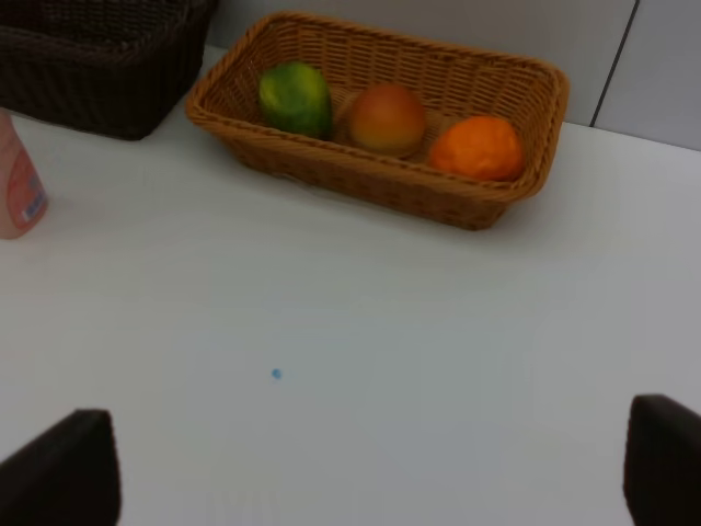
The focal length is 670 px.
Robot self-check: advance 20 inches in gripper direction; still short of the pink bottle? no
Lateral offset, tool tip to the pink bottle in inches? 9.1 left
